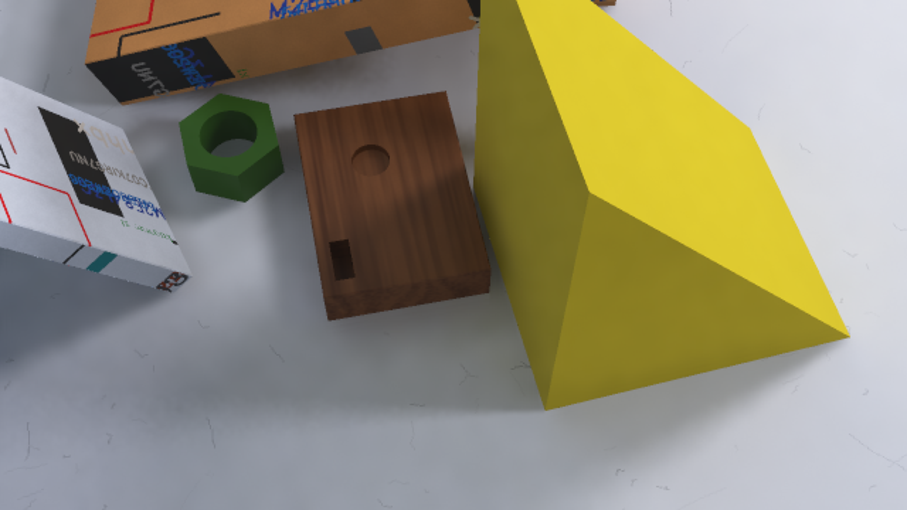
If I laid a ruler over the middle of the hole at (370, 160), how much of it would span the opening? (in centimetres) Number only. 1.6
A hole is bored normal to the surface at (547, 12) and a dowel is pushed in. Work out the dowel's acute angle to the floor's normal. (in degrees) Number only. 50
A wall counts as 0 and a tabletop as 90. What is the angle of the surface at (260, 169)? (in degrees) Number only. 1
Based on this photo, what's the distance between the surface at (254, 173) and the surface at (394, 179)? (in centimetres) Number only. 5.9
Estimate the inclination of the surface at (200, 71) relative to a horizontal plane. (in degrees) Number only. 90
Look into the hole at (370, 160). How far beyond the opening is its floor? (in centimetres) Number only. 0.4
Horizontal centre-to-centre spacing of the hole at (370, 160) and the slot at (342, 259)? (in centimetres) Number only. 4.9
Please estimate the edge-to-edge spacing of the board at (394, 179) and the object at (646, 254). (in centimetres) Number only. 0.4
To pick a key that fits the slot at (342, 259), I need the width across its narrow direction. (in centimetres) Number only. 0.8
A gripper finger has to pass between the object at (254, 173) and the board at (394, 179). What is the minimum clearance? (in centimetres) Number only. 0.8
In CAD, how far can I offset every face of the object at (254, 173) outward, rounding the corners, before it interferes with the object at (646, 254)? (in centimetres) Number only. 8.2
